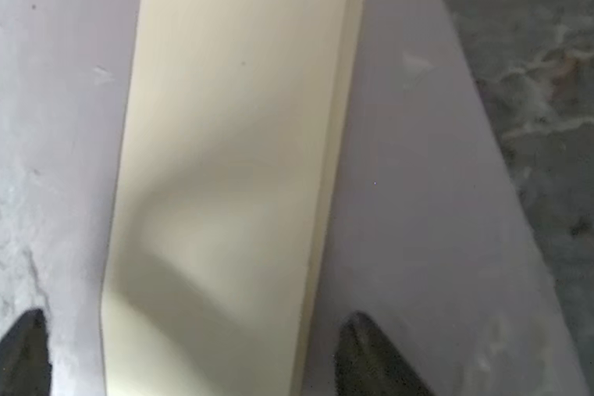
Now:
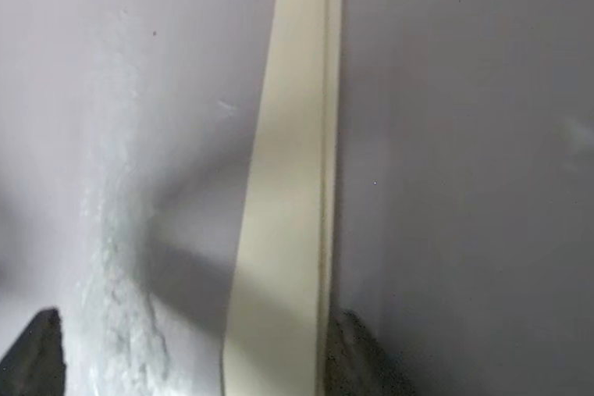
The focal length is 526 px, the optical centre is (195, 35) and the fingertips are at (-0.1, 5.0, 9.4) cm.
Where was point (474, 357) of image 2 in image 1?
[332, 284]
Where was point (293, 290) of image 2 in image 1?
[176, 238]
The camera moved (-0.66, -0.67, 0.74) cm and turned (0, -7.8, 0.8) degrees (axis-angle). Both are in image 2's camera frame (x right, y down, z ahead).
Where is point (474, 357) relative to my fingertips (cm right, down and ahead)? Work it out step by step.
Match in image 1: (332, 284)
Lens distortion: small
With the camera's turn undone = (332, 284) rotated by (0, 7.8, -0.8) degrees = (416, 293)
Shift in y = 293 − 357 = -64 px
Pixels from centre = 293 − 35 = 258 px
Depth = (focal length × move down − pixels from centre × move ahead) ÷ shift = (526 × (-0.67) − 258 × 0.74) ÷ (-64) = (-352.42 − 190.92) ÷ (-64) = -543.34 ÷ (-64) = 8.5 cm
Right of the camera ≈ 4.5 cm
Down from the camera ≈ 4.9 cm
Offset = (right, down, depth) − fingertips = (4.5, 4.9, 8.5) − (-0.1, 5.0, 9.4) = (4.6, -0.1, -0.9) cm
Between the fingers? maybe
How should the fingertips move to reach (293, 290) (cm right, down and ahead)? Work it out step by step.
Match in image 1: (176, 238)
Lens distortion: small
With the camera's turn undone = (176, 238) rotated by (0, 7.8, -0.8) degrees = (251, 239)
Shift in y = 239 − 290 = -51 px
Pixels from centre = 239 − 35 = 204 px
Depth = (focal length × move down − pixels from centre × move ahead) ÷ shift = (526 × (-0.67) − 204 × 0.74) ÷ (-51) = (-352.42 − 150.96) ÷ (-51) = -503.38 ÷ (-51) = 9.9 cm
Right of the camera ≈ 1.8 cm
Down from the camera ≈ 4.5 cm
Offset = (right, down, depth) − fingertips = (1.8, 4.5, 9.9) − (-0.1, 5.0, 9.4) = (1.9, -0.5, 0.5) cm
Between the fingers? maybe
